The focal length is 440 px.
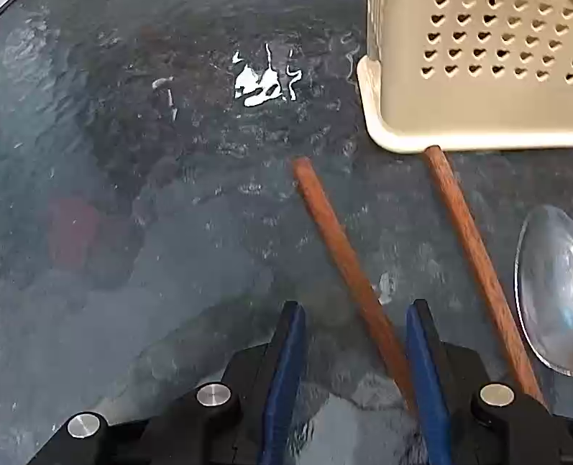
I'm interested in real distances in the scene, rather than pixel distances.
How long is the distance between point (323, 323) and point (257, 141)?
0.08 meters

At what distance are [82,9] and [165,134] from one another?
0.17m

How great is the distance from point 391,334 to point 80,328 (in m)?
0.10

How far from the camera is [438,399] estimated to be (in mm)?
78

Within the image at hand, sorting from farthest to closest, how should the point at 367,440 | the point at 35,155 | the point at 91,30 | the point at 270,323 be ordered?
the point at 91,30 → the point at 35,155 → the point at 270,323 → the point at 367,440

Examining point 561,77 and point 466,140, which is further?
point 466,140

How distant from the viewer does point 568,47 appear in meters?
0.12

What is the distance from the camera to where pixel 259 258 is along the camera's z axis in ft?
0.49

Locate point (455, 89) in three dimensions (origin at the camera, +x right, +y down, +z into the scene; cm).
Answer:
(5.8, -5.0, 14.0)

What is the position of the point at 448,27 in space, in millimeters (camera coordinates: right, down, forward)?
(48, -62, 117)

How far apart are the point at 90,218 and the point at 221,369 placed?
0.268ft

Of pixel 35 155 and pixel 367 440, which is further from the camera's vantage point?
pixel 35 155

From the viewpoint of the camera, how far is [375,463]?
111 mm

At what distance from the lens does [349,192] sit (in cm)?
16.0

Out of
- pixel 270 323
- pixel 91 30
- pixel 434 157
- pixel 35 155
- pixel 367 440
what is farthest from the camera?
pixel 91 30

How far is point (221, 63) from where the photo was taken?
0.21 metres

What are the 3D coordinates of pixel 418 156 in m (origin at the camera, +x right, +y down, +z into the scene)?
(0.051, -0.030, 0.166)

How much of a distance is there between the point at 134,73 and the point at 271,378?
0.18 metres

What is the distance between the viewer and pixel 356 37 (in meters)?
0.21

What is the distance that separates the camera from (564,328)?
115 mm

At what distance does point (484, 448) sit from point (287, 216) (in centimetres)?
10.8

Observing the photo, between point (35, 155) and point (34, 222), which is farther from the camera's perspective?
point (35, 155)

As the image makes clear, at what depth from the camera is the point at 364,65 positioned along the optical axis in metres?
0.19
